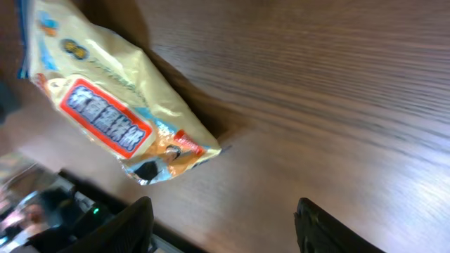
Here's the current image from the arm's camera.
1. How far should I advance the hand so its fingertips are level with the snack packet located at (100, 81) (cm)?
The snack packet: 13.8 centimeters.
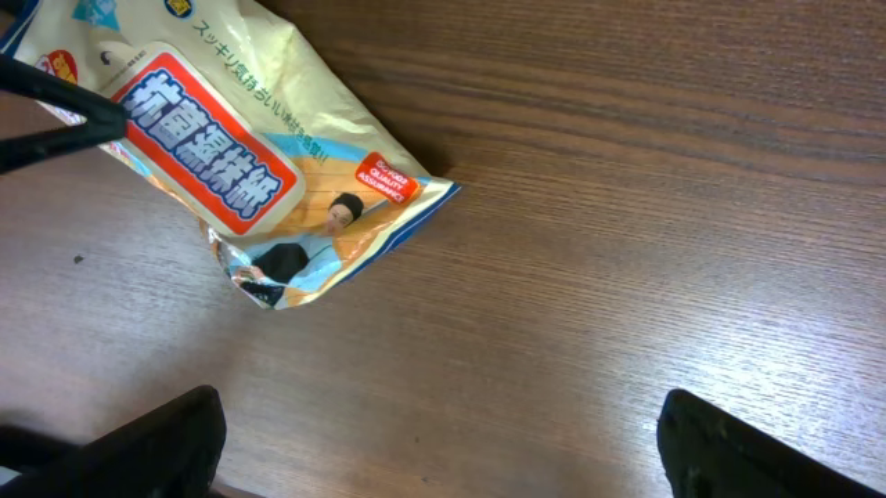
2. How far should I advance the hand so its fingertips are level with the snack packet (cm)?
The snack packet: 15.7 centimeters.
